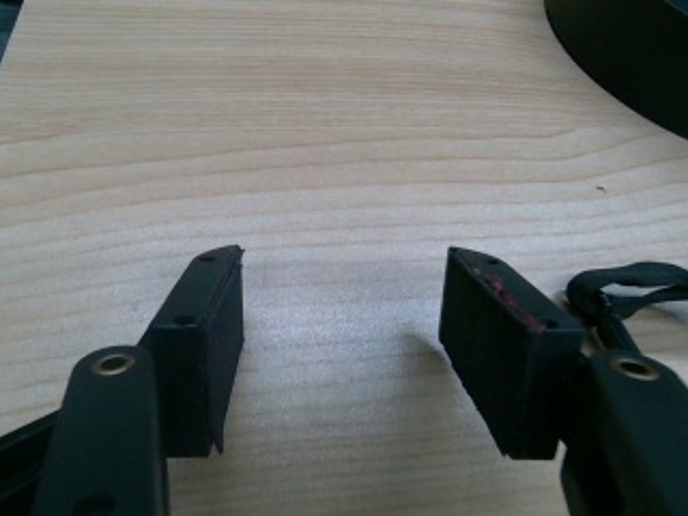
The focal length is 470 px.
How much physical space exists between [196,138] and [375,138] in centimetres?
5.5

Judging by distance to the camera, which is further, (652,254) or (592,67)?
(592,67)

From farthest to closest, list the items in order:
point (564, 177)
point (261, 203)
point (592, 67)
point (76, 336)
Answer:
point (592, 67), point (564, 177), point (261, 203), point (76, 336)

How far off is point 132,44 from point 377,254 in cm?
11.4

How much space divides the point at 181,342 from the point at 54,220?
74 millimetres

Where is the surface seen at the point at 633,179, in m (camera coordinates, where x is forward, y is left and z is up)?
(0.153, -0.089, 0.024)

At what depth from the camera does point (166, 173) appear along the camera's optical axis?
0.128 meters

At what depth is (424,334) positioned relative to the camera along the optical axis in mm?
115

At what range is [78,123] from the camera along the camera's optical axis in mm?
133

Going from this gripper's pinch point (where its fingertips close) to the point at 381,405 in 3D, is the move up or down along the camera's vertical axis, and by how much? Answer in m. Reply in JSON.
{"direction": "down", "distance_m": 0.025}

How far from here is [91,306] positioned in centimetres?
10.5

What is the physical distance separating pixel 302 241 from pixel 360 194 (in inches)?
0.93

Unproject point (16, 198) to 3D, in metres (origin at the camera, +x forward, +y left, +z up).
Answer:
(0.117, 0.088, 0.016)

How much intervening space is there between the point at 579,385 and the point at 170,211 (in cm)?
10.0

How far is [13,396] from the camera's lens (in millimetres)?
92

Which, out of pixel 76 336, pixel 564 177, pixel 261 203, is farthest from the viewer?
pixel 564 177

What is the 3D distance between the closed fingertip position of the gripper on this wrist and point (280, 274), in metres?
0.016

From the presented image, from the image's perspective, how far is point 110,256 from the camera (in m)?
0.113

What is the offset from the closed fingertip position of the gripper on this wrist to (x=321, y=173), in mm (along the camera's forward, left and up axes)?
(23, 5, 32)

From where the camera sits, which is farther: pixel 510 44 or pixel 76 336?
pixel 510 44

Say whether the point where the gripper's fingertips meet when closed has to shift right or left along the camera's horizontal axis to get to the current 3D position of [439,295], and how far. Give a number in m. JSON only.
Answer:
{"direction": "right", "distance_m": 0.025}

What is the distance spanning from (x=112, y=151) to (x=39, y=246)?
35 mm

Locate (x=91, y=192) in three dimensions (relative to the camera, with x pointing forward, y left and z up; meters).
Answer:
(0.121, 0.069, 0.018)

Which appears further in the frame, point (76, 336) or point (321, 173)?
point (321, 173)

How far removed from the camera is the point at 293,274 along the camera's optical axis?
0.118 meters

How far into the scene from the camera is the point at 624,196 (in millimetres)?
148

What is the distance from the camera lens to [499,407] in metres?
0.077
